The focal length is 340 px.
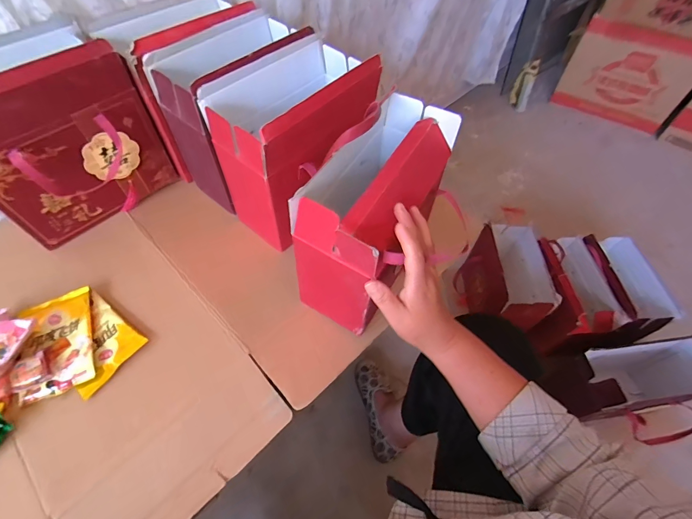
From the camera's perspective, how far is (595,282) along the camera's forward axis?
34.67 inches

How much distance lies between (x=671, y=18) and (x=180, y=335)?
6.095 feet

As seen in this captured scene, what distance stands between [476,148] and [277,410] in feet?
4.818

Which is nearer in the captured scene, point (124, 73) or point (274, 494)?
point (124, 73)

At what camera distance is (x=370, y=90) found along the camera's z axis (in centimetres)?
56.8

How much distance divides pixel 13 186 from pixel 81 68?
20.2cm

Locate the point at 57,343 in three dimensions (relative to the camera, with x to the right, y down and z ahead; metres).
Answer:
(-0.422, 0.123, 0.497)

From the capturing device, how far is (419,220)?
0.414 meters

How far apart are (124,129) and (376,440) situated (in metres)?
0.845

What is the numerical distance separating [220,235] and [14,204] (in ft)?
0.976

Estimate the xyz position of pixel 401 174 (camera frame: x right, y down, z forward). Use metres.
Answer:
(0.072, -0.109, 0.438)

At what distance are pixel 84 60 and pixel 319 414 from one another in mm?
910

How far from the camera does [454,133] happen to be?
1.634 ft

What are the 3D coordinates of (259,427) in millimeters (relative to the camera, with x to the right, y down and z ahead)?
(-125, 242, 489)

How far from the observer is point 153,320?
535 mm

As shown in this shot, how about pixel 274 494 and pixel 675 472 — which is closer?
pixel 274 494

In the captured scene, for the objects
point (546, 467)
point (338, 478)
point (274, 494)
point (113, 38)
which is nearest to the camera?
point (546, 467)

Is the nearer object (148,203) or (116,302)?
(116,302)

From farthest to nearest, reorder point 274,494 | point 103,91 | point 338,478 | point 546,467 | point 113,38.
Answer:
point 338,478 > point 274,494 > point 113,38 > point 103,91 > point 546,467

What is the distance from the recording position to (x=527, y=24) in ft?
4.719

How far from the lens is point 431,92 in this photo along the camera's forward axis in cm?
151.5

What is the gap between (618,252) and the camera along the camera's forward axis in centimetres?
92.8

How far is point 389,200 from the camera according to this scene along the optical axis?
1.353 ft
